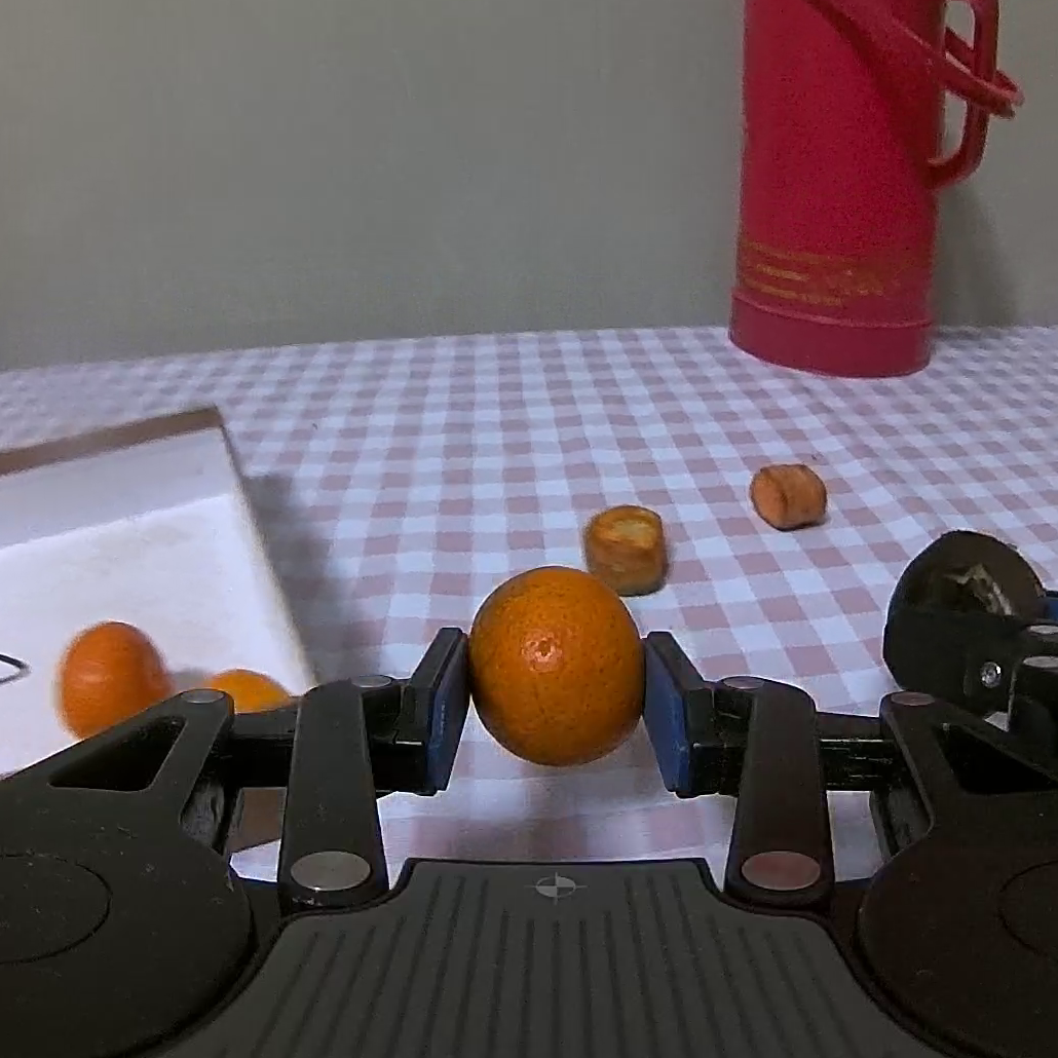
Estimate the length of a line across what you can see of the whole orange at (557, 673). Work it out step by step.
True size ≈ 3.8 cm
Endpoints: (545, 567), (569, 766)
Size in the image = √((569 − 545)² + (766 − 567)²) = 200 px
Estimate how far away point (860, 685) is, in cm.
22.0
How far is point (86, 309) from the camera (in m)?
0.549
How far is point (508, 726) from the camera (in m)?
0.133
